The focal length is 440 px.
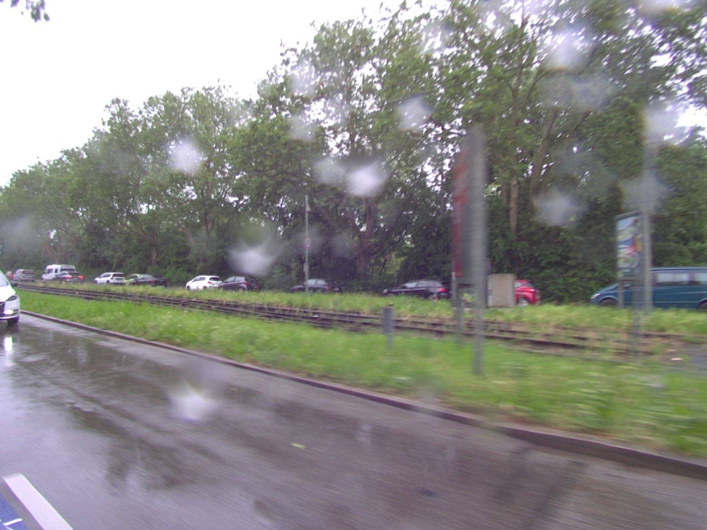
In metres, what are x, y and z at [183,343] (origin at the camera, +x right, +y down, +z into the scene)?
(-3.46, 1.55, 8.84)

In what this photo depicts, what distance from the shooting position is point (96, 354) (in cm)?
1088

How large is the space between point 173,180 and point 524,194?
2748cm

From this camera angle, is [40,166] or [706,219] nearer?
[706,219]

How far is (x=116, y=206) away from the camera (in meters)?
54.6

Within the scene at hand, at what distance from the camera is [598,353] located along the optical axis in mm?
10945

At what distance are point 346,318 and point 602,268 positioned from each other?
16.2 m

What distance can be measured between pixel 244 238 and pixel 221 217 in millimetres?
6261

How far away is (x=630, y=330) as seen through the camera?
12.2m

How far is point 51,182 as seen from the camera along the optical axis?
5920 centimetres

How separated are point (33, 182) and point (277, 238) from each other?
48.8 metres

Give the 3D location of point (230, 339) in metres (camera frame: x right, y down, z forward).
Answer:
(-2.53, 1.49, 8.98)

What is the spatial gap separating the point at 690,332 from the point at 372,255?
83.2 feet

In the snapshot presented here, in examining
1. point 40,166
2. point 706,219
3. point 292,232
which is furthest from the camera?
point 40,166

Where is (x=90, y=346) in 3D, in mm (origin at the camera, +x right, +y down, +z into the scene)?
(-6303, 1910, 10280)

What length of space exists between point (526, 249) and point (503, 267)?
166 centimetres

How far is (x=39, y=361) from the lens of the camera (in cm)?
814

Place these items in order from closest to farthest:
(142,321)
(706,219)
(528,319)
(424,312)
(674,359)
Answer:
(674,359), (142,321), (528,319), (424,312), (706,219)

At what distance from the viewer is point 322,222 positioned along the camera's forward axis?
126ft

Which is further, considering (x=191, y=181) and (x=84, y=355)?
(x=191, y=181)

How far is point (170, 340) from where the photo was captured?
931 centimetres

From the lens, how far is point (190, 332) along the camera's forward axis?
10169mm

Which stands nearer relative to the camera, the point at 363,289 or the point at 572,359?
the point at 572,359
